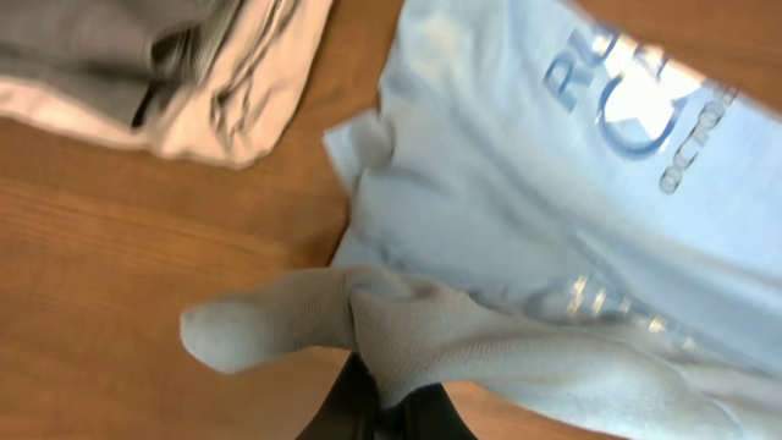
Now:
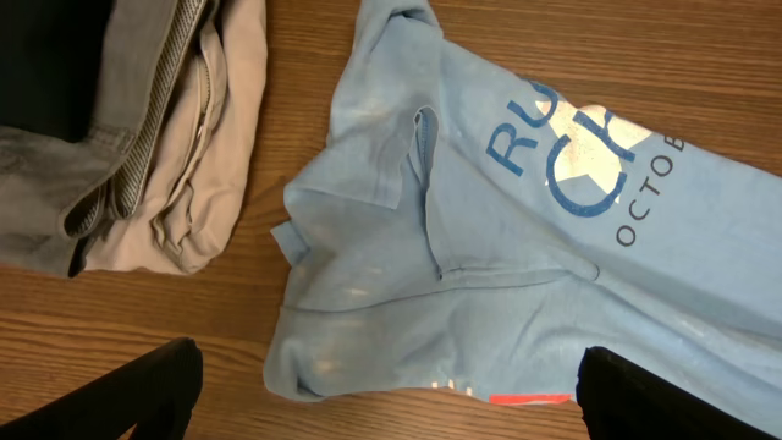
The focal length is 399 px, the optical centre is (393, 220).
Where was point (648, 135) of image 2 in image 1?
[699, 83]
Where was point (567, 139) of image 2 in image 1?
[620, 80]
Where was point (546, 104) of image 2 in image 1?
[606, 41]
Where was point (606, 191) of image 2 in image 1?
[653, 137]
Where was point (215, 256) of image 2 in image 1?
[263, 156]
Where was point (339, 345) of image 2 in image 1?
hidden
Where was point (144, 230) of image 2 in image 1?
[205, 106]
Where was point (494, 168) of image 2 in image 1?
[548, 98]
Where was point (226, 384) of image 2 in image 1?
[256, 287]
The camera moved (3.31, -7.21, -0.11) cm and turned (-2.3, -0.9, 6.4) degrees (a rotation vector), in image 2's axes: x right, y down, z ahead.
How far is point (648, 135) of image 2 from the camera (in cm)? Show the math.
In image 1: (699, 83)
Lens distortion: small
Without the rotation = (699, 83) rotated by (2.3, 0.9, -6.4) degrees = (696, 28)
Parallax in y = 28 - 135 = -107 px
Pixels from centre = 28 - 220 = -192 px
Depth = (focal length * move down - pixels from centre * move ahead) / parallax = (399 * (-7.21) - (-192) * (-0.11)) / (-107) = (-2876.79 - 21.12) / (-107) = -2897.91 / (-107) = 27.1 cm
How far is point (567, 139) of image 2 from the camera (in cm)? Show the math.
In image 1: (620, 80)
Lens distortion: small
Without the rotation = (620, 80) rotated by (2.3, 0.9, -6.4) degrees = (614, 35)
Parallax in y = 35 - 139 = -104 px
Pixels from centre = 35 - 220 = -185 px
Depth = (focal length * move down - pixels from centre * move ahead) / parallax = (399 * (-7.21) - (-185) * (-0.11)) / (-104) = (-2876.79 - 20.35) / (-104) = -2897.14 / (-104) = 27.9 cm
